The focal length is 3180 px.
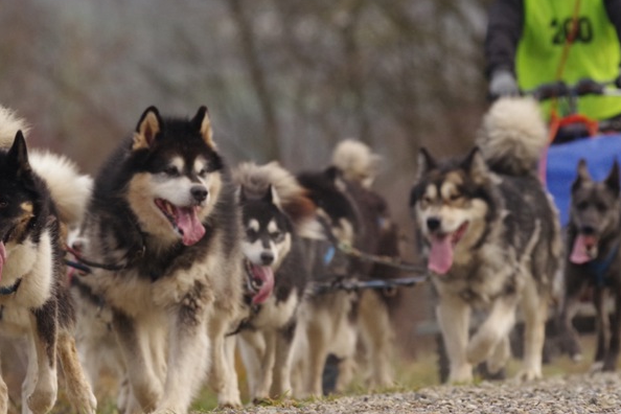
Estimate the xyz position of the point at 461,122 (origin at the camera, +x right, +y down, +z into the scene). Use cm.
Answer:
(185, -103, 3900)

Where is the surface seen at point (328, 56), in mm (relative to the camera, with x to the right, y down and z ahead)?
(241, -1968, 41744)

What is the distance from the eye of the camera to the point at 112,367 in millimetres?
17500

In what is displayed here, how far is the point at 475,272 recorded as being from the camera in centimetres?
1859

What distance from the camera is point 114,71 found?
1936 inches

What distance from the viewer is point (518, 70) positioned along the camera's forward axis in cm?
2143

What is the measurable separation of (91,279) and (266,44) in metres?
27.6

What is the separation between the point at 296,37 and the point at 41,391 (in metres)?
28.3

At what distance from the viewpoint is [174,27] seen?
1847 inches

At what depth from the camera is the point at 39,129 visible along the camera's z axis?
159 feet

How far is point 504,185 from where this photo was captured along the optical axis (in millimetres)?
19174

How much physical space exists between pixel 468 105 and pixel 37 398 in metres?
25.8

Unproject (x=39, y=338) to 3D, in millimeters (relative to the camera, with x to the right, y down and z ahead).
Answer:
(-1201, 581, 14073)

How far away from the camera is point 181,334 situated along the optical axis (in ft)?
48.4

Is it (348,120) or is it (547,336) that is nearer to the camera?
(547,336)

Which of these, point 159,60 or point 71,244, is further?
point 159,60

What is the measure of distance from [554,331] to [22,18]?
39.2 meters

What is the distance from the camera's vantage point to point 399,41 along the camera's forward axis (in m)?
39.7

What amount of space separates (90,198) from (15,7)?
150 ft

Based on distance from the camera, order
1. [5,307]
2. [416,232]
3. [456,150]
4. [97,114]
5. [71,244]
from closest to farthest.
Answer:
[5,307], [71,244], [416,232], [456,150], [97,114]

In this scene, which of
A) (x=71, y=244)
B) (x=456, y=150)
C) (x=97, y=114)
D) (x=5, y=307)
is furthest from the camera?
(x=97, y=114)

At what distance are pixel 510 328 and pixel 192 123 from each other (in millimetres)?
4266

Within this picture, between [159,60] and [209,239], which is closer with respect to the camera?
[209,239]
